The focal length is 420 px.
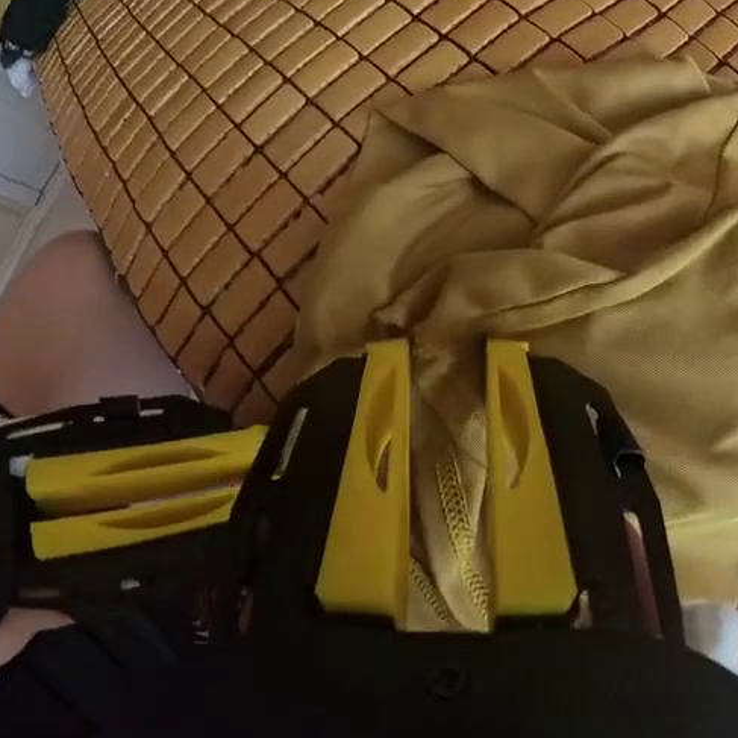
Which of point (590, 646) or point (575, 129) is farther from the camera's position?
point (575, 129)

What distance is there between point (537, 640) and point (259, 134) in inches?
9.51

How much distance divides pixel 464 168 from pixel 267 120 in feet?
0.411

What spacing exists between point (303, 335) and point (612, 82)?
0.525 ft

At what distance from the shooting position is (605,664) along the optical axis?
1.64 inches

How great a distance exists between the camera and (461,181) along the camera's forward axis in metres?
0.147

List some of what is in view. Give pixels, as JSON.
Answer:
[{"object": "shirt", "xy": [659, 268]}]

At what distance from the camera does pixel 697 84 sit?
11.4cm

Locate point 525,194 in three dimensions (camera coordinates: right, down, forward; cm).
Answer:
(5.4, -6.3, 13.6)

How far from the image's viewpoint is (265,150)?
20.6 cm

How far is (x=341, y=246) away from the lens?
0.155 m

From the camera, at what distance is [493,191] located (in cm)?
14.4

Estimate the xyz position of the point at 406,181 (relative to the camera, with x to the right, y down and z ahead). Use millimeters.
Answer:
(12, -70, 148)

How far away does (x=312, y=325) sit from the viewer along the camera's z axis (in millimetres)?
160

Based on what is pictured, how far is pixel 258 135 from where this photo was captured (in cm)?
20.7

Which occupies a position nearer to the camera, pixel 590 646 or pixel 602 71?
pixel 590 646

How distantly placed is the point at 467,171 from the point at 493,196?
0.014 m
